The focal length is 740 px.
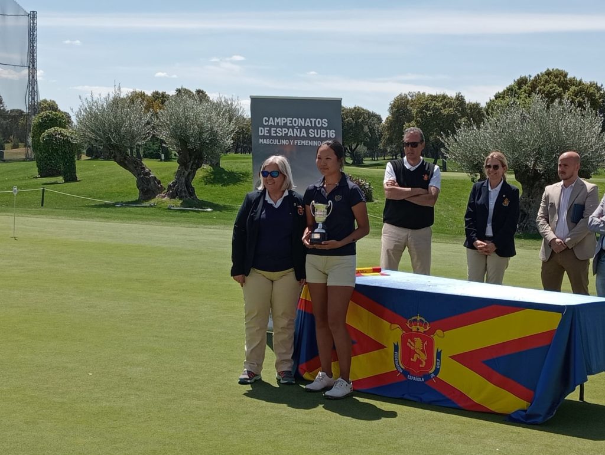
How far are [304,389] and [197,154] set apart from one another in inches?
1315

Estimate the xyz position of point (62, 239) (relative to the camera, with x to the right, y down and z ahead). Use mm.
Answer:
(-5999, 295, 18578)

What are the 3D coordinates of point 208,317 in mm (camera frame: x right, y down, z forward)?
(-1236, 1178, 9758)

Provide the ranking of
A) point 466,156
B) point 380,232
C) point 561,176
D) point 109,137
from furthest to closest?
point 109,137 > point 466,156 > point 380,232 > point 561,176

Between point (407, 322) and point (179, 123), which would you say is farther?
point (179, 123)

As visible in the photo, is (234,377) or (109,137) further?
(109,137)

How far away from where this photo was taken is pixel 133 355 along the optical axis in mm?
7578

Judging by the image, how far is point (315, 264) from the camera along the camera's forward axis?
6559 millimetres

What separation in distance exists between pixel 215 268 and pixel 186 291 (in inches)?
109

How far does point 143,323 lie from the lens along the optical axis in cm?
920

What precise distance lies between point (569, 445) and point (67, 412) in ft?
12.2

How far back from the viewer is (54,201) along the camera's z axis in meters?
39.4

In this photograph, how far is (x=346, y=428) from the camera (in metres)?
5.56

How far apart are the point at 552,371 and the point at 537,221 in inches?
129

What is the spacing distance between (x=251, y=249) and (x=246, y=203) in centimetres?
43

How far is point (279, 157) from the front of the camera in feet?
22.7

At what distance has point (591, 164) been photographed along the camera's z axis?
3061 cm

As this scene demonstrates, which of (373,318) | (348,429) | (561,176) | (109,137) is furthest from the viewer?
(109,137)

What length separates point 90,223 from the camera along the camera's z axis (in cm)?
2391

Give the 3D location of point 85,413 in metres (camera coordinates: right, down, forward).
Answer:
(-1.66, 1.43, 5.70)

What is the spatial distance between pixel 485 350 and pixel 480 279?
8.36 ft

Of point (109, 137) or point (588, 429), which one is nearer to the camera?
point (588, 429)

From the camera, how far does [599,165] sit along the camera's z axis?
31.1 meters
